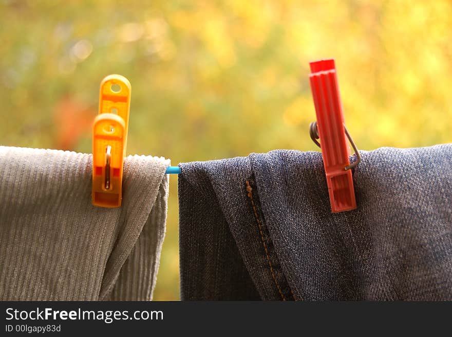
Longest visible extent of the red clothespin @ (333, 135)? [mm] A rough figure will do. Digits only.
73
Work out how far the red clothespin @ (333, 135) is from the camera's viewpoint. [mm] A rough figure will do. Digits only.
319
